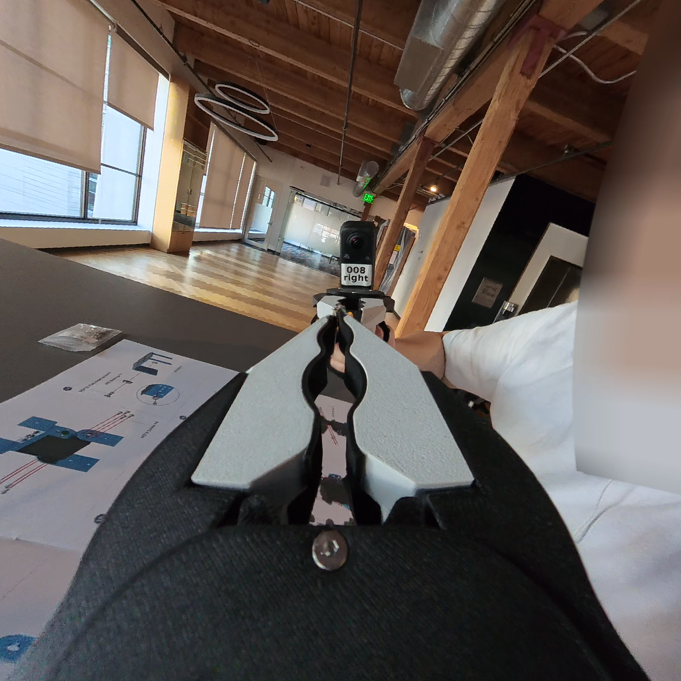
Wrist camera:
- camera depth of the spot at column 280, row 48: 362.2 centimeters
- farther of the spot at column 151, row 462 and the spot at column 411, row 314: The spot at column 411, row 314
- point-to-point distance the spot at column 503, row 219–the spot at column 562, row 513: 510.6 centimeters
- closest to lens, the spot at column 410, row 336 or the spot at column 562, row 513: The spot at column 562, row 513
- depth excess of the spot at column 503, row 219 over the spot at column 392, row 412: 435.9 centimeters
